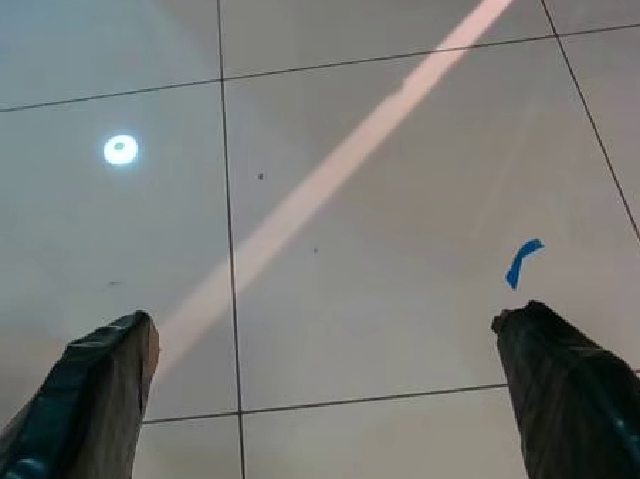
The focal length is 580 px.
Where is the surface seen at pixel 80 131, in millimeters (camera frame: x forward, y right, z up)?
(905, -390, 177)

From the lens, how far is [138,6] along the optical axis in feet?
3.321

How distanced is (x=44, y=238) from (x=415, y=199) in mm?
558

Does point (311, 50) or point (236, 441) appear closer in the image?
point (236, 441)

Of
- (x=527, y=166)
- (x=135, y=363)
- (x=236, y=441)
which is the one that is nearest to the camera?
(x=135, y=363)

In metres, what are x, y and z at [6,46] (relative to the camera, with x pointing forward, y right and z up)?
(0.983, -0.557, 0.345)

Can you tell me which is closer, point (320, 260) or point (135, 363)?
point (135, 363)

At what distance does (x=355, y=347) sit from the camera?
762mm

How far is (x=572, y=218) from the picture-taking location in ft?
2.757

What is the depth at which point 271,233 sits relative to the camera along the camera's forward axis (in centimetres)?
83.4

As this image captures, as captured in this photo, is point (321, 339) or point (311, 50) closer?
point (321, 339)

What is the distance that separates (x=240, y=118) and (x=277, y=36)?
17.2 centimetres

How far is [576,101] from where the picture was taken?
0.915 metres

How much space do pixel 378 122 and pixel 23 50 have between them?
2.079 ft

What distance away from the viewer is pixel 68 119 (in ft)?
2.999

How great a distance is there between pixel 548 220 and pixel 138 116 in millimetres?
646

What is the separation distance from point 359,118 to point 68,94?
1.593ft

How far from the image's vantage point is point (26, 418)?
69mm

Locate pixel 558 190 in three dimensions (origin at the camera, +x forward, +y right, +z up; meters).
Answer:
(0.859, 0.343, 0.070)

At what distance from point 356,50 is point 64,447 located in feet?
3.151

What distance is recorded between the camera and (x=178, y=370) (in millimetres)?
747

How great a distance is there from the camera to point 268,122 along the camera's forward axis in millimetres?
908

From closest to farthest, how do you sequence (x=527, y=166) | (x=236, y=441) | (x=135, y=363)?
1. (x=135, y=363)
2. (x=236, y=441)
3. (x=527, y=166)
